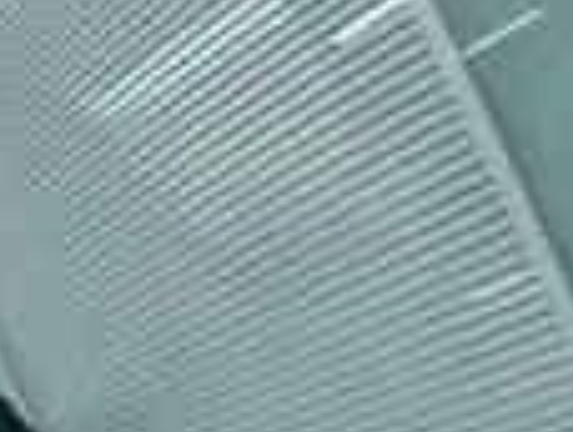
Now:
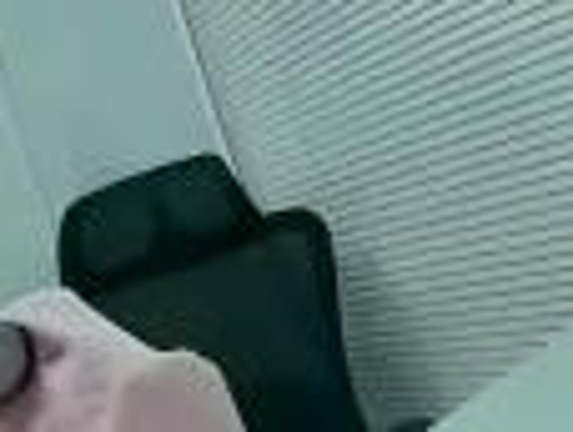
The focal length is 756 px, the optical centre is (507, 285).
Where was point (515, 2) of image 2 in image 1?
[277, 206]
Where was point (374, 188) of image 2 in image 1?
[166, 406]
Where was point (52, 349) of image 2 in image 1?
moved
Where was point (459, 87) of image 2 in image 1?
[236, 294]
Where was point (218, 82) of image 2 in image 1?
out of view
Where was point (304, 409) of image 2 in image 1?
out of view
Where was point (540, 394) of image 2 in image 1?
out of view
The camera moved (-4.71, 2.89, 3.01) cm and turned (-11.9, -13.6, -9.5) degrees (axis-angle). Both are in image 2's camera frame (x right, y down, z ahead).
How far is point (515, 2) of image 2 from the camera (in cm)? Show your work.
Same point in image 1: (277, 206)
Lens distortion: too large to triangulate
Depth by eye ≈ 100.3 cm
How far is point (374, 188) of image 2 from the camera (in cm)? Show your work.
Same point in image 1: (166, 406)
Lens distortion: too large to triangulate
Depth by eye ≈ 127.7 cm
